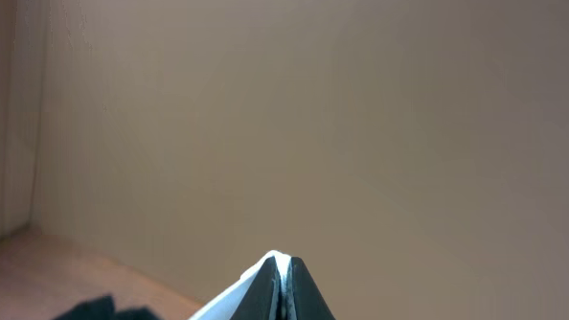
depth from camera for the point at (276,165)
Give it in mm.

534 mm

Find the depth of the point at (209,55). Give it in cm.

49.7 cm

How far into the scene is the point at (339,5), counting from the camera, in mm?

432 mm

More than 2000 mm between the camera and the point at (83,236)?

No

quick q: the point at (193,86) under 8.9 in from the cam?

No

